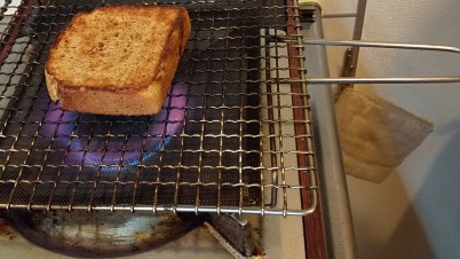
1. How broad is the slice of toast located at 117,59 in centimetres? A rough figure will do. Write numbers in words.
ten centimetres
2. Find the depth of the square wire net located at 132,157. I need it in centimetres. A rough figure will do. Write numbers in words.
forty-two centimetres
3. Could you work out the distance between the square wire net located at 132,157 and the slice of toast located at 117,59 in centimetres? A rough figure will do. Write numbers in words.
eight centimetres
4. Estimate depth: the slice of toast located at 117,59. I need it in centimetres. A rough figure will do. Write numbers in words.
forty-seven centimetres
